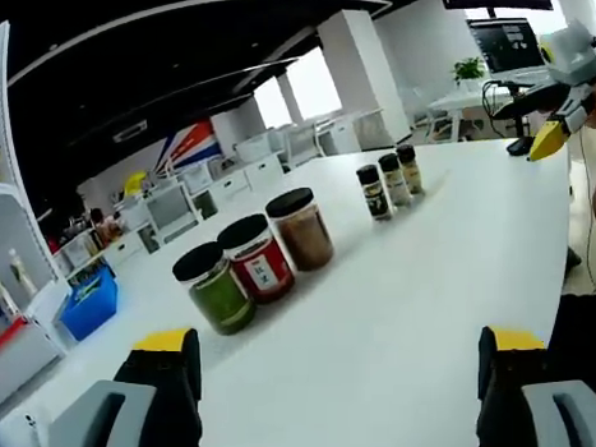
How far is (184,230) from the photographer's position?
2324mm

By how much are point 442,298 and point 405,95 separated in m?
4.97

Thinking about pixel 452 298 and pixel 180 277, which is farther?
pixel 180 277

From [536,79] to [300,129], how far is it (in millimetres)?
2548

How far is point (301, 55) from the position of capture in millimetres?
5164

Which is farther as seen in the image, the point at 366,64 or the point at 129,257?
the point at 366,64

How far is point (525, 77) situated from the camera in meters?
0.54

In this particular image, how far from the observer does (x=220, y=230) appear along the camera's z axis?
0.91 m

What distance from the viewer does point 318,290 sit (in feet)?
1.31

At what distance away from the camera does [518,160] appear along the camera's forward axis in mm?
465

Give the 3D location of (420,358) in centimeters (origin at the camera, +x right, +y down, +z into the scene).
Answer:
(11.4, 13.6, 22.2)

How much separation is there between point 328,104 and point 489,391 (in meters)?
5.75

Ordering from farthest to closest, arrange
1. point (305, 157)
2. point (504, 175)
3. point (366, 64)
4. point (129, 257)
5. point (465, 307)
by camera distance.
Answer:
point (366, 64)
point (305, 157)
point (129, 257)
point (504, 175)
point (465, 307)

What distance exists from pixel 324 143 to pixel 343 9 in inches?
105.34

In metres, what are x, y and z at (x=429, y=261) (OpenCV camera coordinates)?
(0.182, 0.056, 0.345)

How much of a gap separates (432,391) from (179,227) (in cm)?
243.0

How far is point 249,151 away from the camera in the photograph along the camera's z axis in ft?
9.14

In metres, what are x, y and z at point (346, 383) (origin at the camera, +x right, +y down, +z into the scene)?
(0.042, 0.163, 0.236)

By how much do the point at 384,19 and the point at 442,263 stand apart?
561.5cm

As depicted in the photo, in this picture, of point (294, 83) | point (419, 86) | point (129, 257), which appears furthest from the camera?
point (294, 83)

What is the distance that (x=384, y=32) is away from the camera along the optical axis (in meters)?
4.16

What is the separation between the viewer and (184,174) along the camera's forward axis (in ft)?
7.51

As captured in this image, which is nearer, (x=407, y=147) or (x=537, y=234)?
(x=537, y=234)
